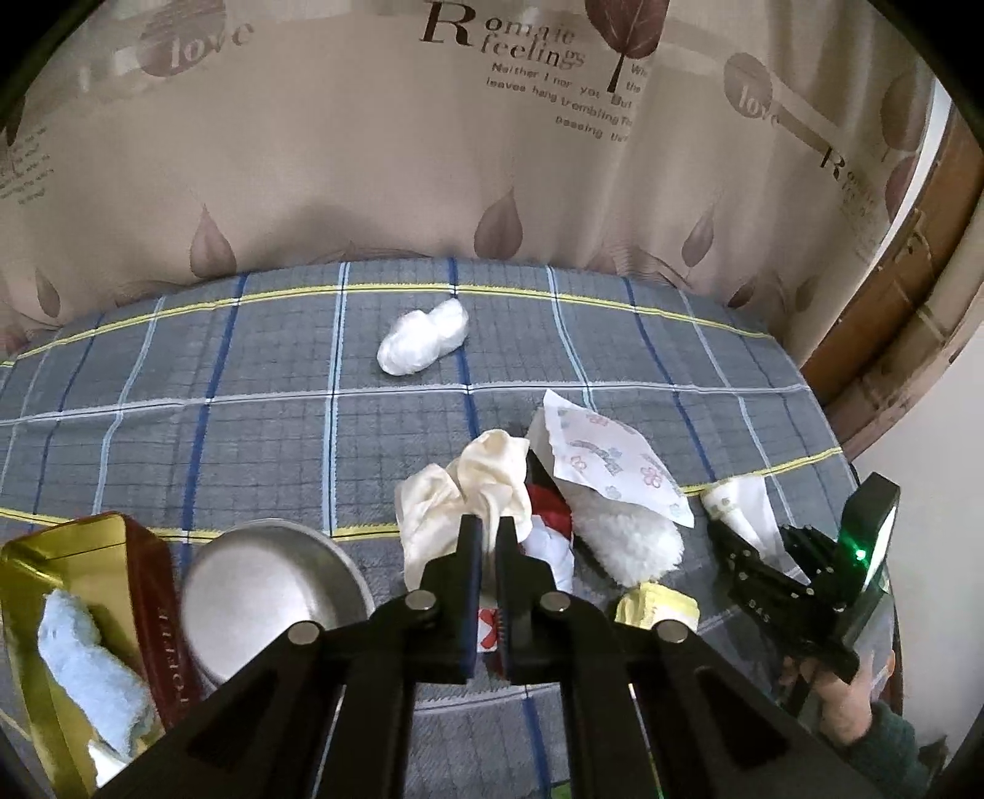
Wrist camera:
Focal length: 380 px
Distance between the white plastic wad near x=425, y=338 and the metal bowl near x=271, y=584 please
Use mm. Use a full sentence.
The 3D distance between the white plastic wad and the metal bowl comes to 194 mm.
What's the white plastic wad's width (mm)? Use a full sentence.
The white plastic wad is roughly 44 mm across.
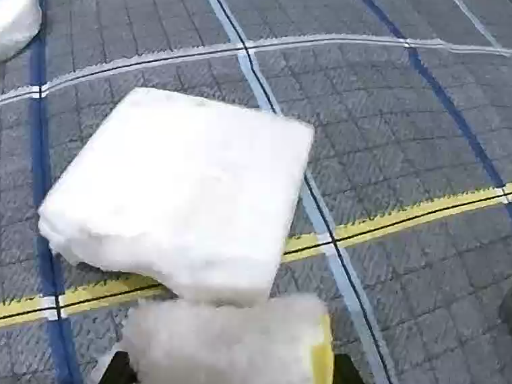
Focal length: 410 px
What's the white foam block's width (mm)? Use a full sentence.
The white foam block is roughly 73 mm across.
